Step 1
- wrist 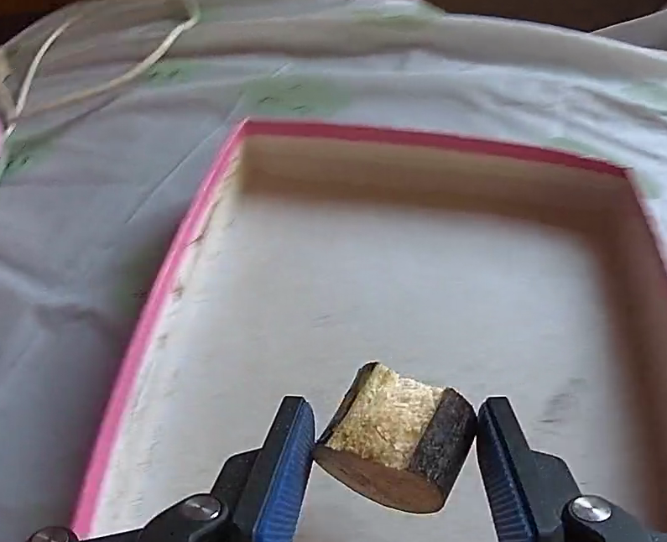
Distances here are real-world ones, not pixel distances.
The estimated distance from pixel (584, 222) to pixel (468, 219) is 5.8 cm.
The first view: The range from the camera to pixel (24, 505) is 14.9 cm.
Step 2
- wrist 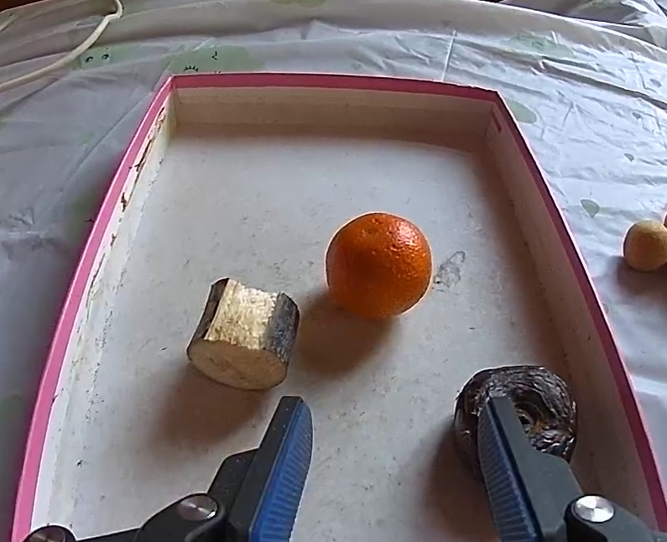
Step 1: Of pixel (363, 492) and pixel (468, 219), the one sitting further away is pixel (468, 219).
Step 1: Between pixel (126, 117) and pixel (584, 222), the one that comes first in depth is pixel (584, 222).
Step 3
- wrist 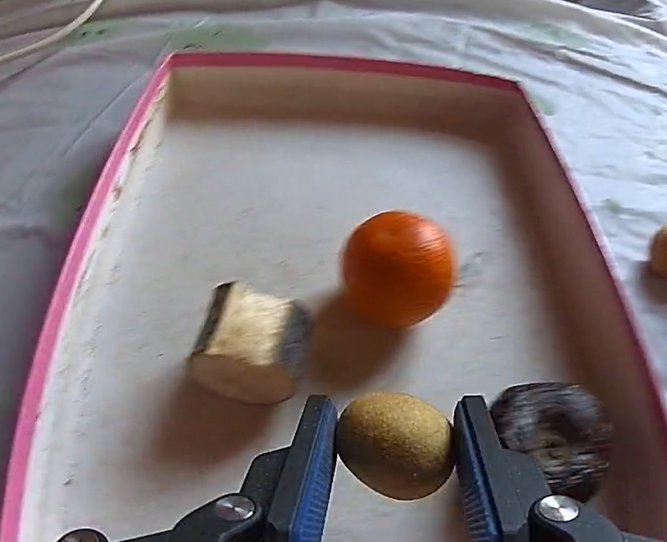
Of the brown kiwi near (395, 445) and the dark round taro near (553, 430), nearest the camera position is the brown kiwi.
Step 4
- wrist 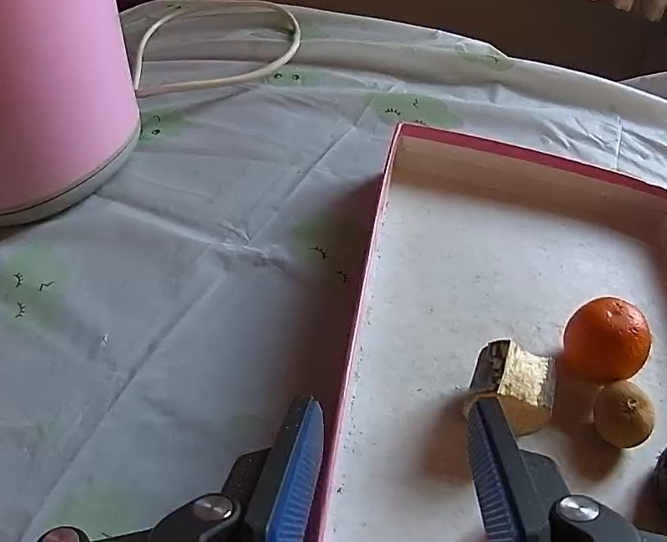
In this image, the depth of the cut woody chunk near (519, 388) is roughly 17.1 cm.
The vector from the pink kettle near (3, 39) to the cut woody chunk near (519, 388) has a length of 28.8 cm.
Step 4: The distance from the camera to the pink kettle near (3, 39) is 20.5 cm.
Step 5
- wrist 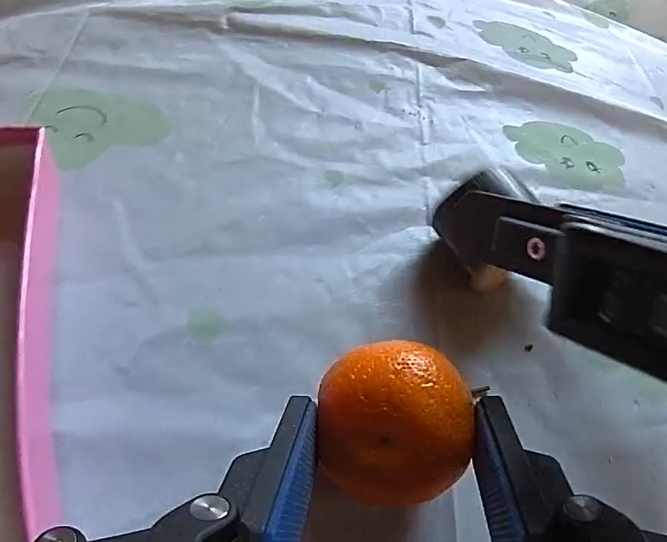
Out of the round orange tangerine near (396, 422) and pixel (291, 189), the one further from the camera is pixel (291, 189).
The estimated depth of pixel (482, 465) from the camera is 10.3 cm.
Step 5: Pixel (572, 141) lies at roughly 22.7 cm from the camera.
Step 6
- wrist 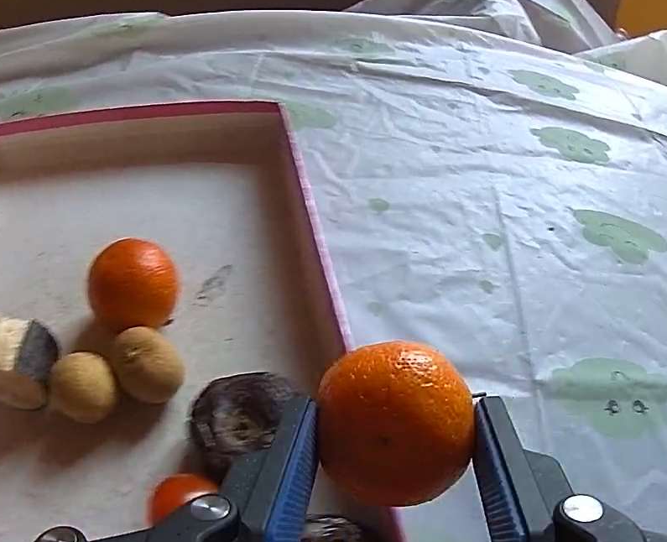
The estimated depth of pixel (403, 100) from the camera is 36.2 cm.
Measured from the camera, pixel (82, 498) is 15.5 cm away.
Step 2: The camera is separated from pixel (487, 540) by 14.3 cm.
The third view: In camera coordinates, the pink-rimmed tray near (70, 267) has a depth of 15.5 cm.
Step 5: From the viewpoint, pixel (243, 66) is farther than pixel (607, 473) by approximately 7.8 cm.
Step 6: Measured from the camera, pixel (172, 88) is 34.3 cm away.
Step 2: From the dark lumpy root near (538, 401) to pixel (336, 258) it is 8.5 cm.
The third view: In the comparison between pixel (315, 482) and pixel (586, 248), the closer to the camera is pixel (315, 482).
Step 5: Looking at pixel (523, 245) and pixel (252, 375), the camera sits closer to pixel (523, 245).
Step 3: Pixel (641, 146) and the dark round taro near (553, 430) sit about 23.1 cm from each other.
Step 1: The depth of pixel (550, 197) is 22.7 cm.
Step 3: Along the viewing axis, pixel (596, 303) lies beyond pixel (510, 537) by 10.6 cm.
